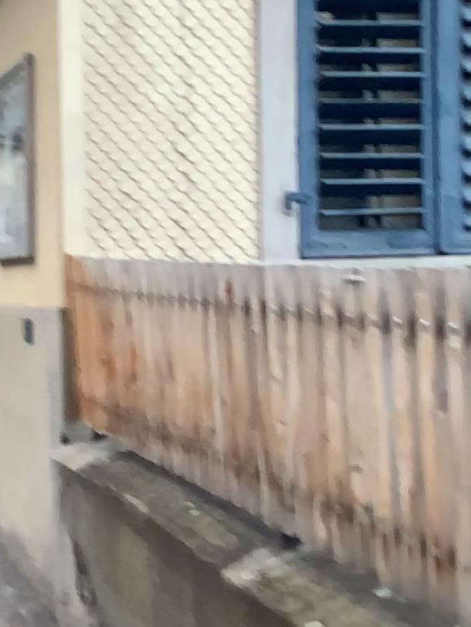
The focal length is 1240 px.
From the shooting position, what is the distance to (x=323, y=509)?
2.35 m

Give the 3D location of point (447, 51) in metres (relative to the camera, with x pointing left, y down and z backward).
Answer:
(-0.74, -0.93, -4.46)

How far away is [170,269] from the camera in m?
2.97

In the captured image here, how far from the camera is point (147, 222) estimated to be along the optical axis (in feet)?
13.4

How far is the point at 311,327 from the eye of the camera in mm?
2350

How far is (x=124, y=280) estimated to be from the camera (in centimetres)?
317

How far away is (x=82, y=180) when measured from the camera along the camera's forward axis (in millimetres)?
4036

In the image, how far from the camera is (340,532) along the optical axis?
2.30 m

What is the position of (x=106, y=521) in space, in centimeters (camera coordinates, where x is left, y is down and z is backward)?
(35, 56, -337)

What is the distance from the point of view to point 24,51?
4383 mm

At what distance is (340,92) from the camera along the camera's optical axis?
4.35m

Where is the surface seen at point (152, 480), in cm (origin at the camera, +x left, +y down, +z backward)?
(22, 44, -325)
